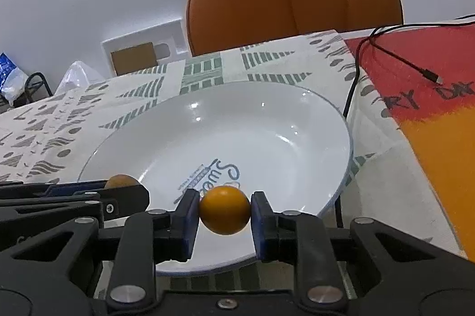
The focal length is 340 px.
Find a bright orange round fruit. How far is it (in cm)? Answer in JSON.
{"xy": [225, 210], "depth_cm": 12.9}
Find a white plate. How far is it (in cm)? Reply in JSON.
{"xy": [286, 135], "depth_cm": 27.0}
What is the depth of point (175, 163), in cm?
28.7
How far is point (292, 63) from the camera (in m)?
0.415
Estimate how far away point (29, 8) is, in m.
1.617
